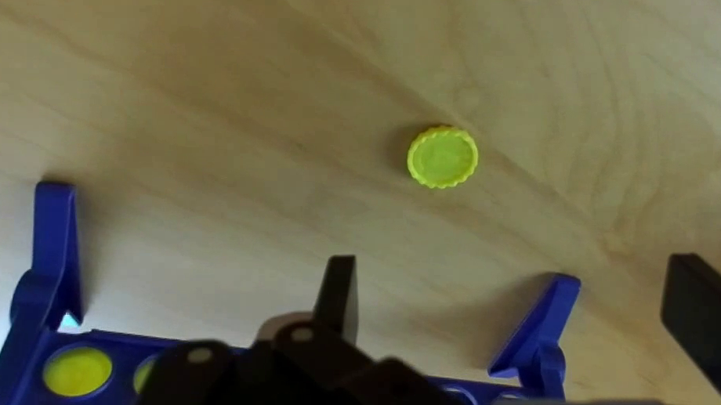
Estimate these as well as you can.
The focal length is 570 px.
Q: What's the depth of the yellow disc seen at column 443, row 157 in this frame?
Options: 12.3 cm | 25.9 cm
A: 25.9 cm
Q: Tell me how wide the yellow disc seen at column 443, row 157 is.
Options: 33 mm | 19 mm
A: 33 mm
